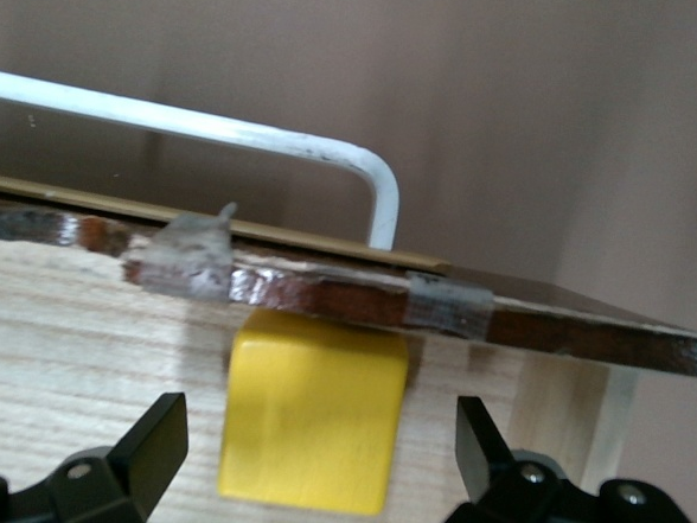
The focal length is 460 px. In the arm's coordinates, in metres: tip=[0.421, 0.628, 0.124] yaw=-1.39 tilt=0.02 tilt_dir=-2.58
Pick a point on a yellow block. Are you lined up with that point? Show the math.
Yellow block: pixel (318, 386)
Where the gripper would land: (326, 407)
Gap right in the image ≈ 0.000 m
Gap up in the image ≈ 0.022 m
Image right, in the arm's axes = (cos(yaw), sin(yaw)) = (cos(-1.39), sin(-1.39)) = (0.180, -0.984)
Image up, in the arm's axes = (-sin(yaw), cos(yaw)) = (0.984, 0.180)
Move = gap right · image right + gap up · image up = 0.000 · (0.180, -0.984) + 0.022 · (0.984, 0.180) = (0.022, 0.004) m
Target = tip + move = (0.421, 0.628) + (0.022, 0.004) = (0.443, 0.632) m
Distance to move = √(0.022² + 0.004²) = 0.022 m
Lined up (within 0.02 m)? 0.022 ≥ 0.02, so no
